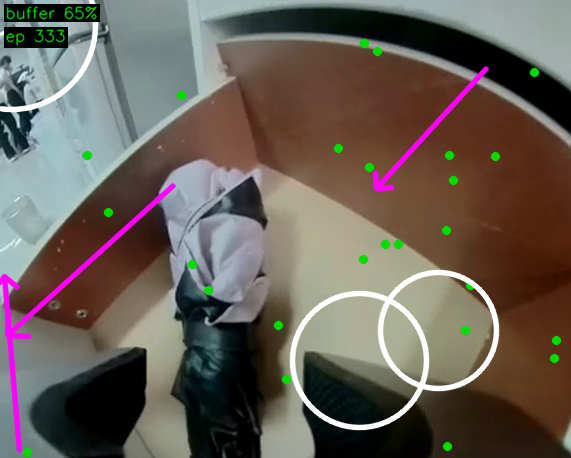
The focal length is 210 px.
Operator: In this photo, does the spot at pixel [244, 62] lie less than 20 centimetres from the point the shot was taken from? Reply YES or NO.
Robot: YES
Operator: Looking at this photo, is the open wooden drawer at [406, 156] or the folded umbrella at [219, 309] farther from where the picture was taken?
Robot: the open wooden drawer
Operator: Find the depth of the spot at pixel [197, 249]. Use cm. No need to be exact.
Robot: about 10 centimetres
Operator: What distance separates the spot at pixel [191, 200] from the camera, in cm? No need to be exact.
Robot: about 11 centimetres
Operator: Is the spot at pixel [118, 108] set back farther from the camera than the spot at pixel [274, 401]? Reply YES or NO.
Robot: YES
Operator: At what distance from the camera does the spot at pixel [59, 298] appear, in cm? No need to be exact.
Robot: about 10 centimetres
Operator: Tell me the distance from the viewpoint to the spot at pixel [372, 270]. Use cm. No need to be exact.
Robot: about 17 centimetres
